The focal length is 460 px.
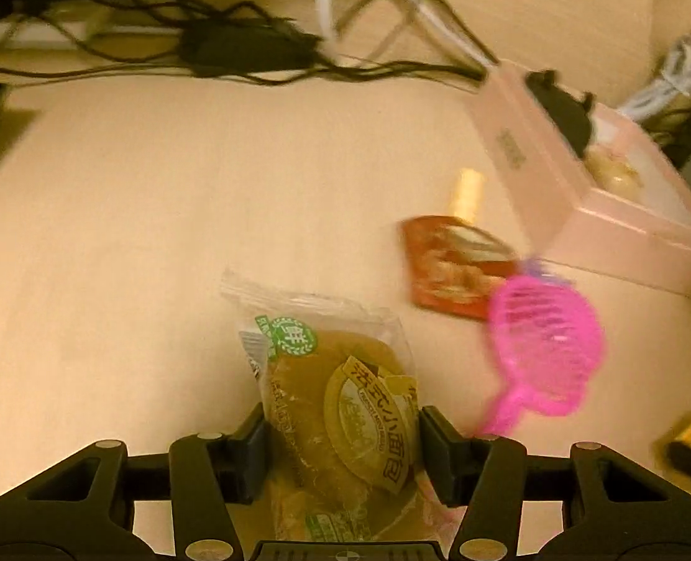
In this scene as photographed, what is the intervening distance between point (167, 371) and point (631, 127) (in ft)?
1.642

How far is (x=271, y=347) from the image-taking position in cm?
13.7

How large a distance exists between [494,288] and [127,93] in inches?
10.77

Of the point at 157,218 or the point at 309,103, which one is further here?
the point at 309,103

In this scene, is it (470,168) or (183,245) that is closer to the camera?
(183,245)

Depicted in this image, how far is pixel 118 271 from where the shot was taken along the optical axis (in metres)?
0.196

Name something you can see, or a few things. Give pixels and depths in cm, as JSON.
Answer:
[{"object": "bread packet", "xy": [345, 404], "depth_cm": 12.8}]

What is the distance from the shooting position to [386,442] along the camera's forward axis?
0.124 m

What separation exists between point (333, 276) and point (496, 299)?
8.4 centimetres

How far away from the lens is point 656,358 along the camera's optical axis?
0.909 ft

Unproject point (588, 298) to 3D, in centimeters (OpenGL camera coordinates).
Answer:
(16.6, -1.1, -29.0)

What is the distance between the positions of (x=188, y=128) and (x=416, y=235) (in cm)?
15.9

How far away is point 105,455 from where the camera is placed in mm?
81

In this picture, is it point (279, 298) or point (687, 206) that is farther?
point (687, 206)

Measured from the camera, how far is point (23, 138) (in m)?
0.232

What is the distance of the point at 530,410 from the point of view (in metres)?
0.214

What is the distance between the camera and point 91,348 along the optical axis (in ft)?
0.554

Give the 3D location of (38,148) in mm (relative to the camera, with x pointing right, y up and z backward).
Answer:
(-185, 82, -230)
